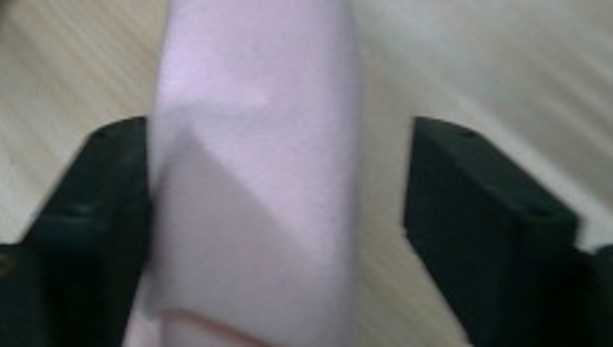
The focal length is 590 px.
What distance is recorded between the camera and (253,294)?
0.093 m

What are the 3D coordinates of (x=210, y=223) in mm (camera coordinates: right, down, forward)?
(-16, 8, 94)

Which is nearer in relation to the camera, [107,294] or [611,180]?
[107,294]

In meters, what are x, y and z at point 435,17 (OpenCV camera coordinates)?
(0.035, -0.043, 0.165)

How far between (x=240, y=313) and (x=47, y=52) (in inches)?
4.72

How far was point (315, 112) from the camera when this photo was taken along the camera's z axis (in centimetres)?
10.4

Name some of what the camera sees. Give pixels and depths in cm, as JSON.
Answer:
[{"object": "pink roll", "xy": [261, 169], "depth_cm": 9.6}]

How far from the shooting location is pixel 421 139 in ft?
0.323

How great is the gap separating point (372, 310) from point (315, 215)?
6.7 cm

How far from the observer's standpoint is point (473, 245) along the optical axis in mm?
85

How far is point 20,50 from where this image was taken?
17.2 centimetres

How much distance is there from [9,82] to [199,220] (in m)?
0.112

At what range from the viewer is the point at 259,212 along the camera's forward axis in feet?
0.311

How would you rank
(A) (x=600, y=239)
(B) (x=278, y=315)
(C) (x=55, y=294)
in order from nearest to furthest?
(C) (x=55, y=294) → (B) (x=278, y=315) → (A) (x=600, y=239)

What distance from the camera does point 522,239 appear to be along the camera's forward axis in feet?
0.245

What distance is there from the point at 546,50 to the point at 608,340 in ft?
0.372

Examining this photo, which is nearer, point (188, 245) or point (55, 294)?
point (55, 294)

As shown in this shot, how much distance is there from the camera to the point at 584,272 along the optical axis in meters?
0.074
